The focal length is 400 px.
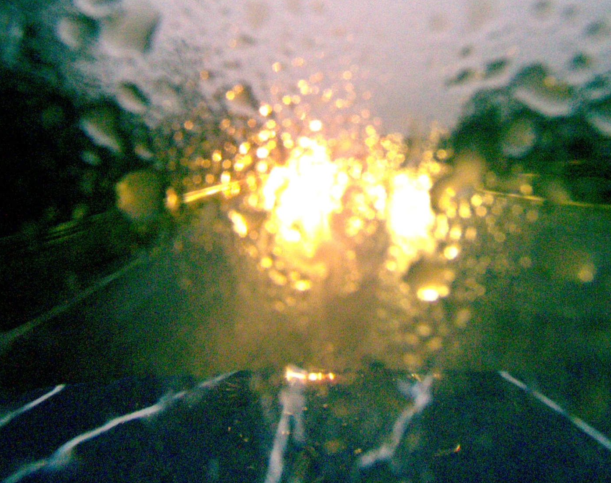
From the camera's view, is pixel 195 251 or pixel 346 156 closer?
pixel 346 156

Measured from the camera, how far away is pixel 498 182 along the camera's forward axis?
2071 cm

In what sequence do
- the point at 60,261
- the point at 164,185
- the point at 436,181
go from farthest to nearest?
the point at 164,185 > the point at 436,181 > the point at 60,261

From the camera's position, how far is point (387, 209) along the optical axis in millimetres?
14244

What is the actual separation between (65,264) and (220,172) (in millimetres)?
43026

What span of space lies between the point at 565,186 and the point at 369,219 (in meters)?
8.62

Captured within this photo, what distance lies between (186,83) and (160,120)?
908 inches

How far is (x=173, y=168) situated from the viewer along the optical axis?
34.0 meters

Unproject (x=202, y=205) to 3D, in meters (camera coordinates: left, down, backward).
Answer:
(4.69, -1.62, -17.86)

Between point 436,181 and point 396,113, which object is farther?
point 436,181

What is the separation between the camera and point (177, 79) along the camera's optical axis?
5247cm

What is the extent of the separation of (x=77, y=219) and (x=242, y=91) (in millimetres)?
50511

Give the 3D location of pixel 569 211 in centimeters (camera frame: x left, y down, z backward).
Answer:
(-779, -90, -1205)

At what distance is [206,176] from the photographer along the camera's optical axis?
1725 inches

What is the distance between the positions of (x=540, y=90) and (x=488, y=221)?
5787 centimetres

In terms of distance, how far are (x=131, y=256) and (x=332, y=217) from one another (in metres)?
6.11

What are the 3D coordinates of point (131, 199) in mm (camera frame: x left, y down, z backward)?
(13452, -3220, -30239)

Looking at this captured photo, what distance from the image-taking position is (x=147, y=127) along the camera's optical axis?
31416 mm

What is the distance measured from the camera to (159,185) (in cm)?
3084

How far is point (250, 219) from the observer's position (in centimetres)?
1270

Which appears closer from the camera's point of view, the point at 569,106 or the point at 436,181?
the point at 436,181

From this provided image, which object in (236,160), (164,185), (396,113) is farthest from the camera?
(236,160)

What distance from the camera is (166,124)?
106ft
